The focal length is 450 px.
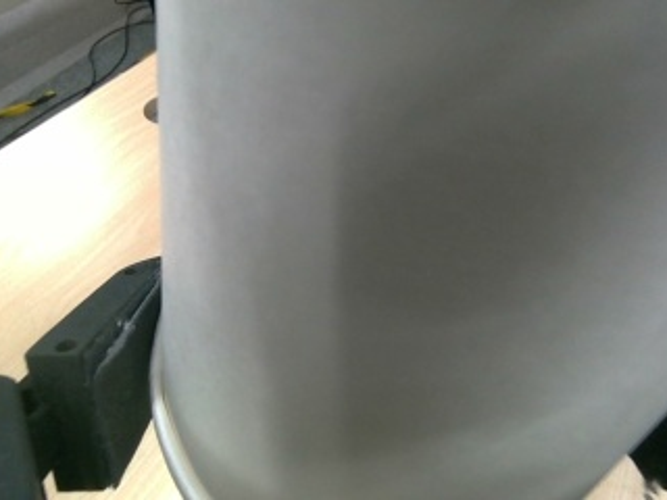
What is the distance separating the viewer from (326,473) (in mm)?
62

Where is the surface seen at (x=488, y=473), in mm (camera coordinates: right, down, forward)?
(21, 30, 62)

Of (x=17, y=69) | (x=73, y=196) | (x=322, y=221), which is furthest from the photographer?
(x=17, y=69)

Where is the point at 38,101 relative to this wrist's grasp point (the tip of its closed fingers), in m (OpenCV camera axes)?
(-0.965, -0.492, 1.316)

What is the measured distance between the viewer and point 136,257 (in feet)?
1.182

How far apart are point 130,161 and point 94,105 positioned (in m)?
0.101

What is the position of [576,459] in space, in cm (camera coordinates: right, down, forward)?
(3.4, 2.9, 6.3)

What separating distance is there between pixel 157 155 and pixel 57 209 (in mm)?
102

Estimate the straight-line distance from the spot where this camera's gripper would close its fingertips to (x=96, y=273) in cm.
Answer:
30.3

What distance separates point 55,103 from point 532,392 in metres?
1.734

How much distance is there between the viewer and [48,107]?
55.87 inches

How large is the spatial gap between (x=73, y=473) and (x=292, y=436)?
0.036 metres

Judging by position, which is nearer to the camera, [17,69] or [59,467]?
[59,467]

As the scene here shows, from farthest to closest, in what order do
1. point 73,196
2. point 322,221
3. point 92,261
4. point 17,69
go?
point 17,69 → point 73,196 → point 92,261 → point 322,221

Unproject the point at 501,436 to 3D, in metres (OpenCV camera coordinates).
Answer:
(0.021, 0.024, 0.058)

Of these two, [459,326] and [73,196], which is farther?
[73,196]

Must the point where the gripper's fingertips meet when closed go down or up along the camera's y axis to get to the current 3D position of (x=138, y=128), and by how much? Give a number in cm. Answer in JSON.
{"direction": "up", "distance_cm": 13.1}

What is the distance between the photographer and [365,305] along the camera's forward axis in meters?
0.051

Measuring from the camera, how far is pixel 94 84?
4.981 ft

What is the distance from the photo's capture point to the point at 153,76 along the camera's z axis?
506mm

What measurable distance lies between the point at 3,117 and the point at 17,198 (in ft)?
4.209

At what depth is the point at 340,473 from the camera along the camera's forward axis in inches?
2.43

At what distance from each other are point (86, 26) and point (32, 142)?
1.633 m

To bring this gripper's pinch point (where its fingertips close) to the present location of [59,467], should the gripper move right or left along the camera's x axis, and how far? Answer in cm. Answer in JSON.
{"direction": "left", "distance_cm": 4.7}

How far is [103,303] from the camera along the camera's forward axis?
0.246ft

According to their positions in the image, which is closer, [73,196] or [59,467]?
[59,467]

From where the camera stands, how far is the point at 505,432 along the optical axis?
58 millimetres
